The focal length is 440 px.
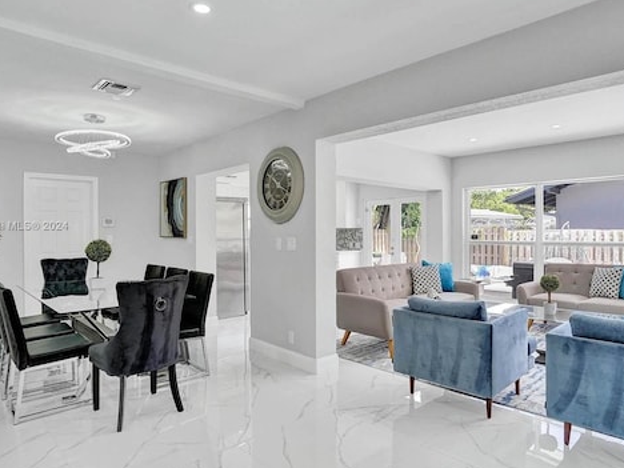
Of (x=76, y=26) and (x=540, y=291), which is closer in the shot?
(x=76, y=26)

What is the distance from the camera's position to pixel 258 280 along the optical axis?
186 inches

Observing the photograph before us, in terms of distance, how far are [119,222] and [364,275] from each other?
3659 millimetres

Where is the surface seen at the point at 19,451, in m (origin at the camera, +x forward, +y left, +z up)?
(2.65, 1.69, -1.26)

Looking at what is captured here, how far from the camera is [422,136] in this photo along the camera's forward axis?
19.5 feet

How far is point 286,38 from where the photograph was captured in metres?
2.76

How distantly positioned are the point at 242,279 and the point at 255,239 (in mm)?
2074

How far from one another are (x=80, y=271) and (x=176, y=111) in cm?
219

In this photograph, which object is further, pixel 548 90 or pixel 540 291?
pixel 540 291

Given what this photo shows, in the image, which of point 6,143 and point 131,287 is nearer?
point 131,287

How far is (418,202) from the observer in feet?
26.2

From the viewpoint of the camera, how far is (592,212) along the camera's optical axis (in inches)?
245

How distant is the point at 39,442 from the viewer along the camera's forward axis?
2.75 m

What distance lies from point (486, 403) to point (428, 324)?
2.27 ft

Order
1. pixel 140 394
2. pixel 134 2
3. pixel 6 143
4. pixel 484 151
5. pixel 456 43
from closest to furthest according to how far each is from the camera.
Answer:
pixel 134 2 → pixel 456 43 → pixel 140 394 → pixel 6 143 → pixel 484 151

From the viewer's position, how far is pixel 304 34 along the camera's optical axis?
8.89 ft

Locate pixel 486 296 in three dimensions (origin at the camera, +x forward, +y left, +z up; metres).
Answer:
(7.30, -2.88, -1.04)

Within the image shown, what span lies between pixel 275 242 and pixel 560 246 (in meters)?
4.64

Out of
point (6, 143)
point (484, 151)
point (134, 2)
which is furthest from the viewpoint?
point (484, 151)

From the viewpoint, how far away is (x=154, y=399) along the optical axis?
3419 millimetres

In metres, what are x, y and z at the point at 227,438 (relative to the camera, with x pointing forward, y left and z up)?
(2.77, 0.52, -1.25)

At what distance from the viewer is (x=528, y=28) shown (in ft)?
8.32

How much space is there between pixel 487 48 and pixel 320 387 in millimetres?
2787
